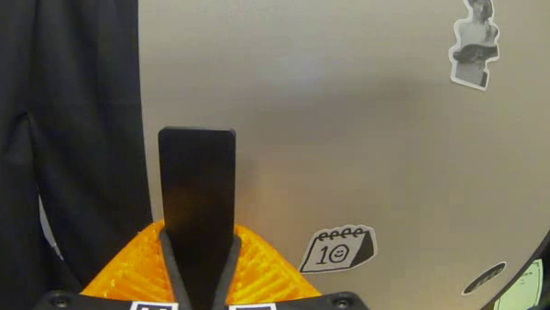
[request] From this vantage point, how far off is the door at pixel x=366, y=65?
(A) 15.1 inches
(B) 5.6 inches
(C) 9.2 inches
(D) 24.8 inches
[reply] B
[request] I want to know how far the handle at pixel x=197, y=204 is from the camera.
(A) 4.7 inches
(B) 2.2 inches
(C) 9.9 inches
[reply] A
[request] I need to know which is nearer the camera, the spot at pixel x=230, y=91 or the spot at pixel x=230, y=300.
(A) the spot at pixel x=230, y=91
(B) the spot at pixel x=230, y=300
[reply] B
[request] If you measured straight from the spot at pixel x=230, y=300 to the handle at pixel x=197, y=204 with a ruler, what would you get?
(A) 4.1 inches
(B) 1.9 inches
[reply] B
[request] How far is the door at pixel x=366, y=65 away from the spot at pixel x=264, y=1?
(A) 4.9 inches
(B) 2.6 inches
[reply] B
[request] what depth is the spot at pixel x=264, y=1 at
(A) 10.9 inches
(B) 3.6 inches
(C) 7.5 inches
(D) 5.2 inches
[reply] D
